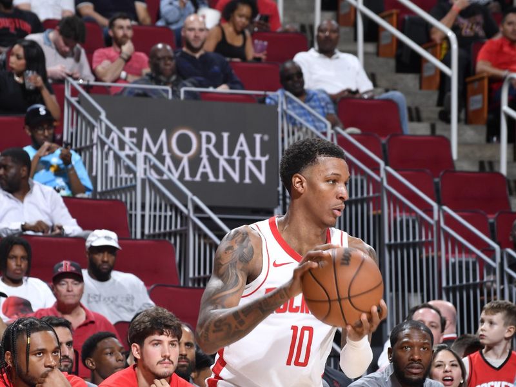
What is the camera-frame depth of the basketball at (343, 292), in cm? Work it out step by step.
Opposite edges: (302, 287), (384, 287)
Real span across the line of sight ~ 29.0 cm
Apparent span = 384 - 302 = 82 px
Focal length ~ 2130 px
Distance from the camera = focal length * real span / apparent span = 2130 * 29.0 / 82 = 753.3 cm
